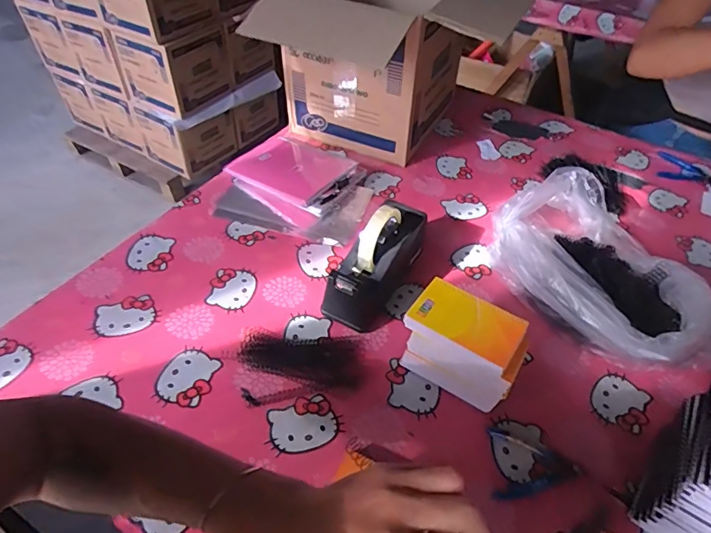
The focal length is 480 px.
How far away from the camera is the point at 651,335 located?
0.600 metres

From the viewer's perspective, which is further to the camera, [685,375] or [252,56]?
[252,56]

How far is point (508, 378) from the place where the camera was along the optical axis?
55.5cm

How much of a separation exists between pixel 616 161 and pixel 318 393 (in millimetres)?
867

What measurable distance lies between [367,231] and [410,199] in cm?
26.6

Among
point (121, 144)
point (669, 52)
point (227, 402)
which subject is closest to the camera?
point (227, 402)

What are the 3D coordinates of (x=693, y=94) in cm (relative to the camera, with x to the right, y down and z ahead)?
(76.2, -38.8, 104.5)

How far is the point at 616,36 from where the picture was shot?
191.6 cm

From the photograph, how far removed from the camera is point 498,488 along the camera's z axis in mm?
551

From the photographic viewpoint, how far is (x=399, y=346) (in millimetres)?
689

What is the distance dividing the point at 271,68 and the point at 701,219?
80.82 inches

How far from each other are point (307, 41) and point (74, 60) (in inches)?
70.47

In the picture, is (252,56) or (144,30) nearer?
(144,30)

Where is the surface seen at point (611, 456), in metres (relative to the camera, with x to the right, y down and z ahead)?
(0.317, 0.234, 0.576)

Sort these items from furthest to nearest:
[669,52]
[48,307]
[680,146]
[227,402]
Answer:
[680,146]
[669,52]
[48,307]
[227,402]

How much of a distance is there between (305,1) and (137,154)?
70.49 inches

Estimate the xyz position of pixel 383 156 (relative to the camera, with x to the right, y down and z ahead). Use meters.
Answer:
(0.060, -0.233, 1.009)

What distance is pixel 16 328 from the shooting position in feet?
2.247

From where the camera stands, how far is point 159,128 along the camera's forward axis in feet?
7.143

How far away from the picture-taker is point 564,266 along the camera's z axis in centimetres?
71.5

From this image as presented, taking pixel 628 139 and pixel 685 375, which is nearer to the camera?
pixel 685 375

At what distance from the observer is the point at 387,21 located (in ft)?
3.047

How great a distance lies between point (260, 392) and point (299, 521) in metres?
0.347
